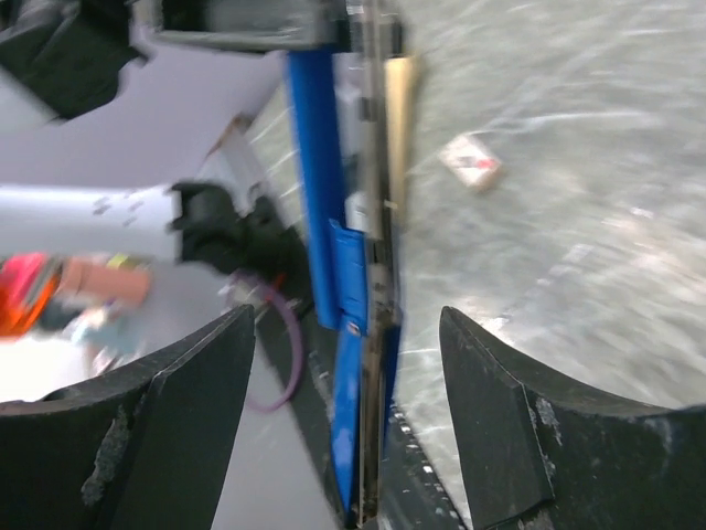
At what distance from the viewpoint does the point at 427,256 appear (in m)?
0.422

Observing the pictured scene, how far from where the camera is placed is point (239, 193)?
26.15 inches

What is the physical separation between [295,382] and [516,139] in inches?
13.28

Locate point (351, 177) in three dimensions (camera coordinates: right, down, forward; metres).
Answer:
(-0.004, -0.035, 0.177)

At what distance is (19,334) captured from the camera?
1313 millimetres

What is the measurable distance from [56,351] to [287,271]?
0.983 m

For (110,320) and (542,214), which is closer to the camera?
(542,214)

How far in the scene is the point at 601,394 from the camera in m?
0.077

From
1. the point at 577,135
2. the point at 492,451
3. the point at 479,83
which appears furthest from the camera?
the point at 479,83

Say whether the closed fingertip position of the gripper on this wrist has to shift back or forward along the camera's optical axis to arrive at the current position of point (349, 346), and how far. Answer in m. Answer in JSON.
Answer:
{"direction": "forward", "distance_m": 0.041}

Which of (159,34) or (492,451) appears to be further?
(159,34)

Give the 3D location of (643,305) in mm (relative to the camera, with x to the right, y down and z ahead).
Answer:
(196, 30, 298)

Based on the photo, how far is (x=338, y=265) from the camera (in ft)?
0.599

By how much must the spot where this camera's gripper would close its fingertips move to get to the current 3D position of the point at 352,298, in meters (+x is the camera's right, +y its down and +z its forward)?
(0.002, -0.003, 0.032)

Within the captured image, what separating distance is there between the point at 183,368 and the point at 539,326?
1.003 ft

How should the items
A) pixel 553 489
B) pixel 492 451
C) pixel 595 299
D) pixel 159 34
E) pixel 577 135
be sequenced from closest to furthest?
pixel 553 489
pixel 492 451
pixel 159 34
pixel 595 299
pixel 577 135

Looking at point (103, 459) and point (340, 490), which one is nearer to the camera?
point (103, 459)

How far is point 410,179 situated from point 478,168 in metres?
0.086

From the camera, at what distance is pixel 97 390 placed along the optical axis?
0.077 metres

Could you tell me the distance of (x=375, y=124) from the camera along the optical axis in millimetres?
158

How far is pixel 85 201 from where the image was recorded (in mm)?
407

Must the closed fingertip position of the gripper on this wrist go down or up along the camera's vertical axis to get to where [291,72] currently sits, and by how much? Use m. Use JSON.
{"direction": "up", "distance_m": 0.091}

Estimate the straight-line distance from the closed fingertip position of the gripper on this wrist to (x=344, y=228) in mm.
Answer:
43

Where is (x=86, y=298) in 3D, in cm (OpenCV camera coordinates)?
(-47.4, 6.2, 74.3)

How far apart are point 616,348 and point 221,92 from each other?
0.646 meters

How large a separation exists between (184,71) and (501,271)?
21.76 inches

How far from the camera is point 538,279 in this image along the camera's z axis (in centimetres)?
34.8
